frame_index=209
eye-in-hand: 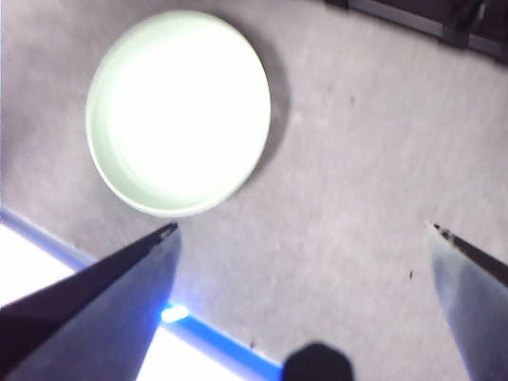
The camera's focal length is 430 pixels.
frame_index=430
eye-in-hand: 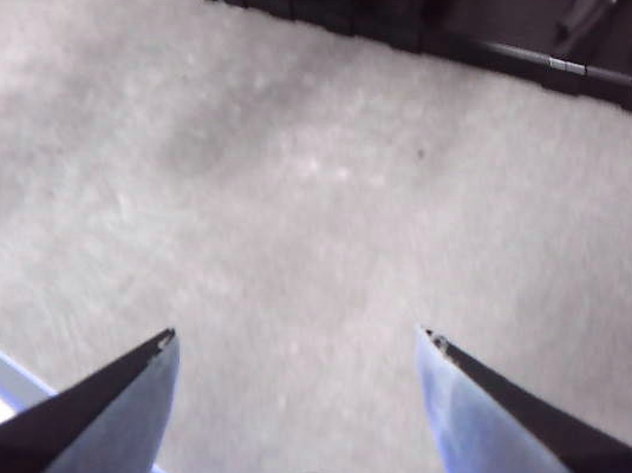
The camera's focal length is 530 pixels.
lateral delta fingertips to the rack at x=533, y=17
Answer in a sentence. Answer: It comes to 6.4 in right.
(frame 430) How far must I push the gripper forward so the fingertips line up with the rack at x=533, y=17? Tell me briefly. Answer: 11.8 in ahead.
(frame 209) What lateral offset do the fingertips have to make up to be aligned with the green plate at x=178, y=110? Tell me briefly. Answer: Approximately 5.4 in left.
